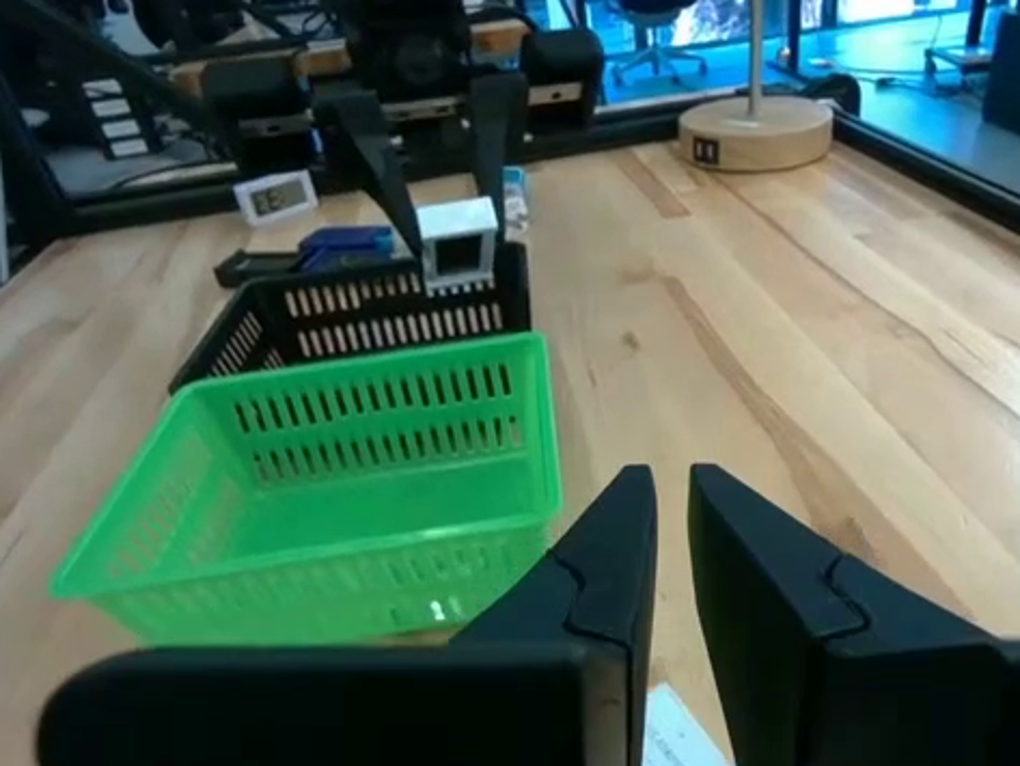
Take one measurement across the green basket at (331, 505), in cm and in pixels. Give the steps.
Real size ~ 15.2 cm
Edges: (77, 540), (557, 468)
Apparent size = sqrt((557 - 77)**2 + (540 - 468)**2) = 485 px
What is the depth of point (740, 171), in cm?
61.8
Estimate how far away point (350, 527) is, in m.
0.292
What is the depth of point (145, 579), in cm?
20.1
